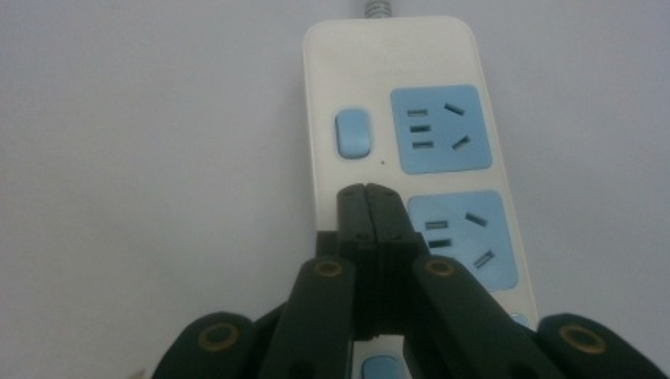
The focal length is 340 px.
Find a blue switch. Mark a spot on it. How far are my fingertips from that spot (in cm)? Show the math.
Where the fingertips would meet: pixel (361, 209), depth ~ 11.2 cm
Blue switch: pixel (353, 120), depth ~ 12.6 cm
Forward = object depth - fingertip depth = 12.6 - 11.2 = 1.4 cm
Right of the fingertips ~ -0.2 cm
Down from the fingertips ~ -3.2 cm
Distance = sqrt(forward**2 + right**2 + down**2) = sqrt(1.4**2 + (-0.2)**2 + (-3.2)**2) = 3.5 cm
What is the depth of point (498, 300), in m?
0.113
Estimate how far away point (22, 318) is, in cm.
13.1
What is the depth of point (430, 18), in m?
0.143
